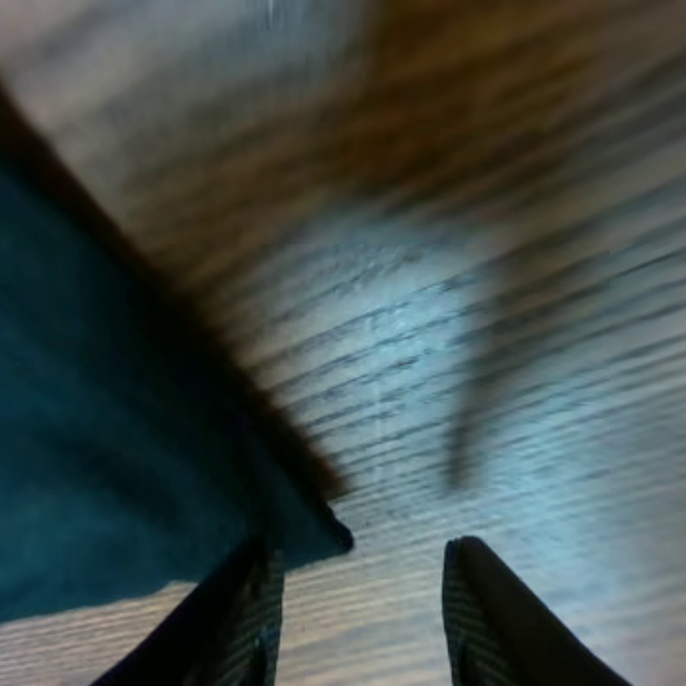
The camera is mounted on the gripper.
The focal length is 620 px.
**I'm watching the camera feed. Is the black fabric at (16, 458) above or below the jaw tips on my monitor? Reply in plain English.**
The black fabric at (16, 458) appears above the jaw tips in the photo.

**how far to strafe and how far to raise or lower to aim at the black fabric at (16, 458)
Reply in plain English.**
The sideways and vertical offset from the gripper's axis to the black fabric at (16, 458) is 57 mm to the left and 11 mm up.

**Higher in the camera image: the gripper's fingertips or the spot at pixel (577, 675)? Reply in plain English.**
The gripper's fingertips are higher in the camera image.

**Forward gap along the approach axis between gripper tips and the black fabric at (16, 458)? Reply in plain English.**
For the fingertips to be even with the black fabric at (16, 458), the arm must advance 12 mm.

